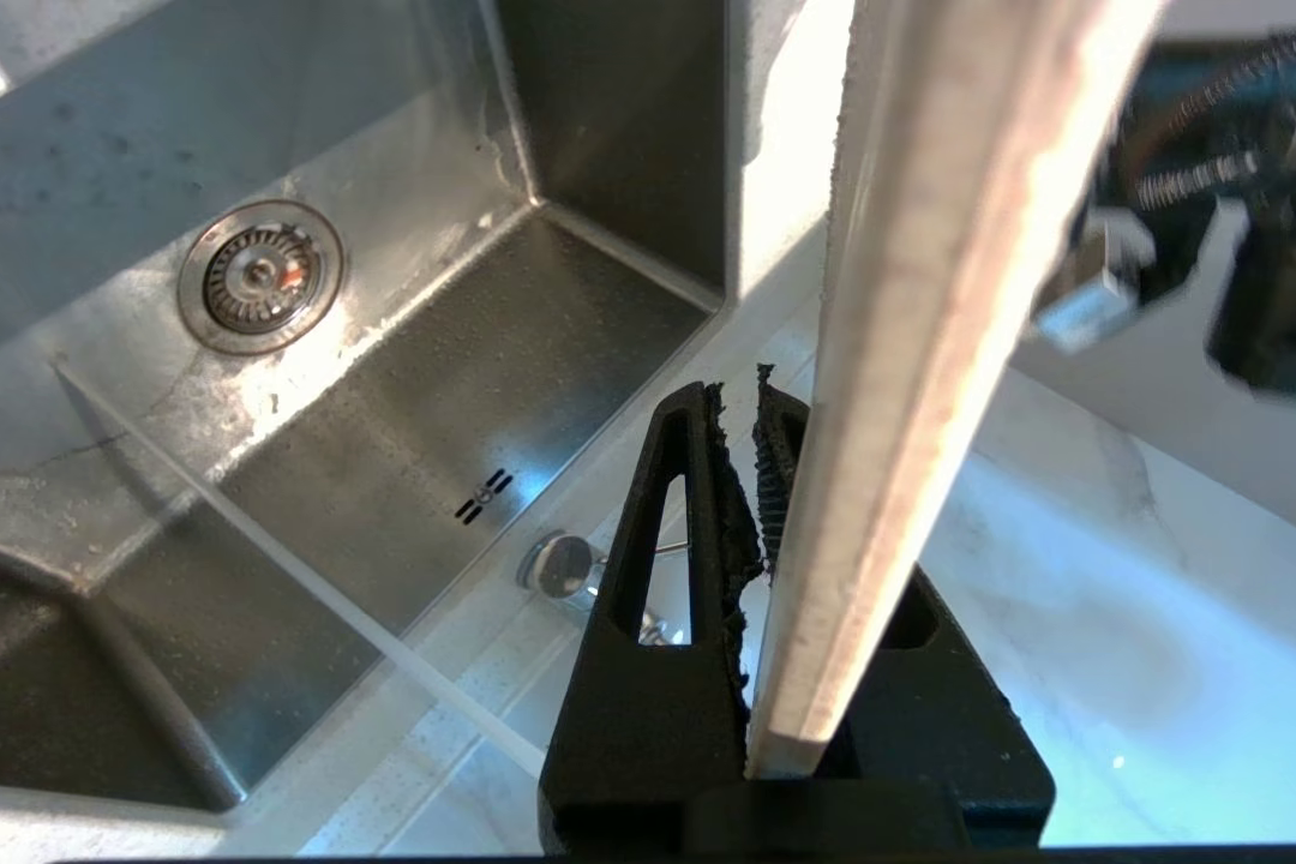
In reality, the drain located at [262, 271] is 11.5 cm wide.
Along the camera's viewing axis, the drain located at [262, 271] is 52.2 cm out.
